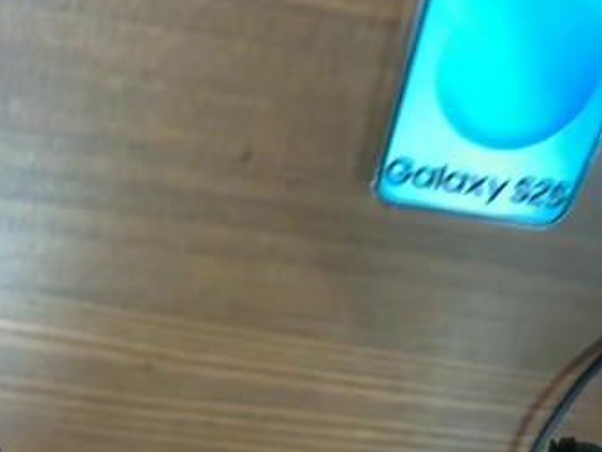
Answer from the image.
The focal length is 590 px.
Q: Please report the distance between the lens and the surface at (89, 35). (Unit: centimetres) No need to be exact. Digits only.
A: 18
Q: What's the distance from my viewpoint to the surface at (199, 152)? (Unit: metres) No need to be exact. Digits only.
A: 0.20
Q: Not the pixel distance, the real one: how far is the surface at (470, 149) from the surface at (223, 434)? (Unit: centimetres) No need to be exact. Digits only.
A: 17
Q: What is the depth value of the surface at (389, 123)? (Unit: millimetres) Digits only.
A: 191
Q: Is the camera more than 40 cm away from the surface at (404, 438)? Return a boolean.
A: false
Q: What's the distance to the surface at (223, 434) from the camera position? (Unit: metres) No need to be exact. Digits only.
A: 0.26
